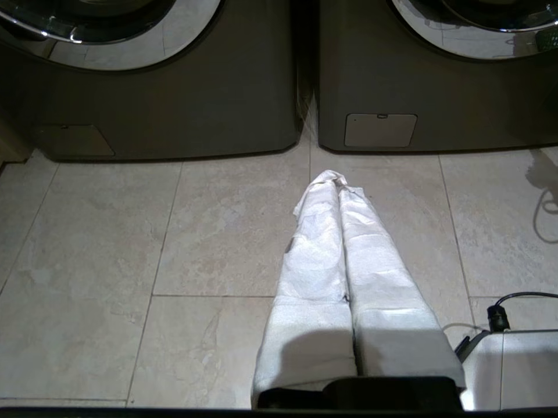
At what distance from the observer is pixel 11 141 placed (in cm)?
101.0

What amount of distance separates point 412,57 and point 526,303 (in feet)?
1.839

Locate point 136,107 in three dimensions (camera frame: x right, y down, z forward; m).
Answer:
(-0.317, -0.229, 0.864)

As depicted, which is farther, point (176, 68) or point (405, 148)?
point (405, 148)

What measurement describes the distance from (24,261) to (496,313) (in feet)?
3.287

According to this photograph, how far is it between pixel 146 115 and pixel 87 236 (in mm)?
329

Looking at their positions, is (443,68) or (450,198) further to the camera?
(450,198)

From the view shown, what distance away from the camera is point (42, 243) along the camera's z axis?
0.944m

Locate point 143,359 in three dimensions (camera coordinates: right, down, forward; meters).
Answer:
(-0.274, 0.305, 0.779)

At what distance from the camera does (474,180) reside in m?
0.921

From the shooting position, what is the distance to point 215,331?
793 millimetres

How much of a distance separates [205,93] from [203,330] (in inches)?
19.96

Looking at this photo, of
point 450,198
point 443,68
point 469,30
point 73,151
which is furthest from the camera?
point 73,151

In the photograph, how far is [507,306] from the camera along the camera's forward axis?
2.469 ft

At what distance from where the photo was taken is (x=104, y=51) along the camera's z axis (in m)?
0.730

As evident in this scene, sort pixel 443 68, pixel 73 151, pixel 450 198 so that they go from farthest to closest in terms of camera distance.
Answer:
pixel 73 151, pixel 450 198, pixel 443 68

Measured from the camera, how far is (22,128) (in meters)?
0.946

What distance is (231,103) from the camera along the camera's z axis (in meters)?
0.861

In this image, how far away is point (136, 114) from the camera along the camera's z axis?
88.5cm

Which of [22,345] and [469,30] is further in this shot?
[22,345]

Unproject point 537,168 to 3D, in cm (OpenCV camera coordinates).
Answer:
(66.6, -10.6, 92.3)

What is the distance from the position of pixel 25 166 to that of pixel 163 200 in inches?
16.53

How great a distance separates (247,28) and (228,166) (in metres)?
0.394
